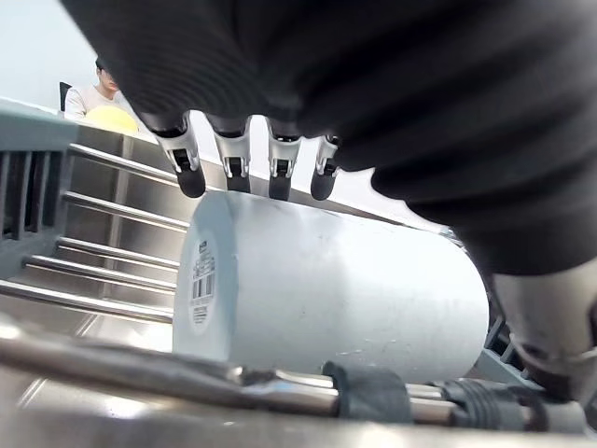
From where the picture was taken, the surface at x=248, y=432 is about 7 cm away.
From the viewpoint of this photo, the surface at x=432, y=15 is 5 cm away.
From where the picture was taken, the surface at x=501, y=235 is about 7 cm away.
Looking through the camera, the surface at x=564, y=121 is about 7 cm away.
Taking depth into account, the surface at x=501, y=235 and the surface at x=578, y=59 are 4 cm apart.
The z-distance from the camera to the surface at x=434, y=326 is 13 cm.
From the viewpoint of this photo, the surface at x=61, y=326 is 21 cm away.
